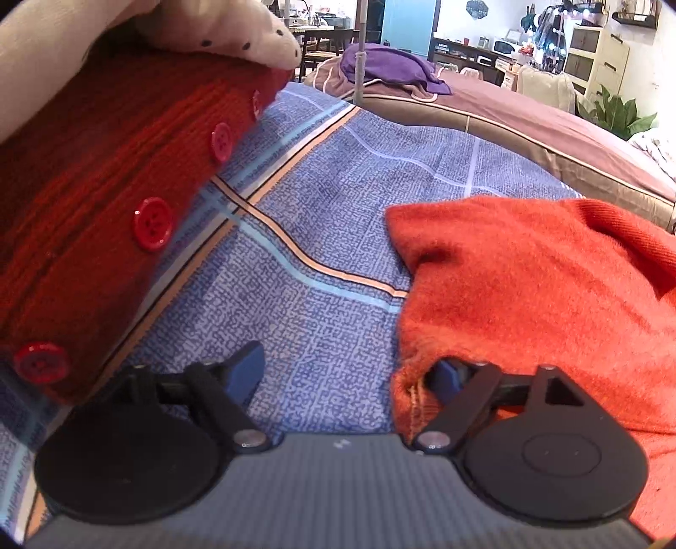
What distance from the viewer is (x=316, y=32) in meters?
2.315

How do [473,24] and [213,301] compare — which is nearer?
[213,301]

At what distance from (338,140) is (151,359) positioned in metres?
0.221

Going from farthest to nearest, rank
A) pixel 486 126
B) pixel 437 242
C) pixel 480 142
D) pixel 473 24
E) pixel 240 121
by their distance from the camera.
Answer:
pixel 473 24 → pixel 486 126 → pixel 480 142 → pixel 437 242 → pixel 240 121

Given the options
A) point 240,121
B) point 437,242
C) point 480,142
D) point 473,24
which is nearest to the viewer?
point 240,121

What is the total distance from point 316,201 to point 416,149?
140 mm

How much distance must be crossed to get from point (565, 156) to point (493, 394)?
2.462 ft

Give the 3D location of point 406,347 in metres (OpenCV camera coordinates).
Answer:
(0.030, 0.032, 0.144)

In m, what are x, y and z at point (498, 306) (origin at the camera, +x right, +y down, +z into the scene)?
(0.082, 0.014, 0.152)

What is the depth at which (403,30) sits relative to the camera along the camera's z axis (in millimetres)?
3461

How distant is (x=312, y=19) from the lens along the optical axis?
2.369 meters

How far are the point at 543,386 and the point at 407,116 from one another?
25.63 inches

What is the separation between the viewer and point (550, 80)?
1.484 meters

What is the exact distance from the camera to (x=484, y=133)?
1.921ft

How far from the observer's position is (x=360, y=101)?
0.615 meters

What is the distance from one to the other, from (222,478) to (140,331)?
0.098 metres

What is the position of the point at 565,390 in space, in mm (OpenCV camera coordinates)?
(70, 35, 77)

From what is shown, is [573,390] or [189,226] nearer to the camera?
[573,390]

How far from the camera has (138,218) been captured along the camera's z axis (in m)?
0.082

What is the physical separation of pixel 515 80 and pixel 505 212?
9.797 feet

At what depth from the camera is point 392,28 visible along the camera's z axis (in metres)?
3.489

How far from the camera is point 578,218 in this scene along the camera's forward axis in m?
0.225

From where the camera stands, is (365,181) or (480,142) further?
(480,142)
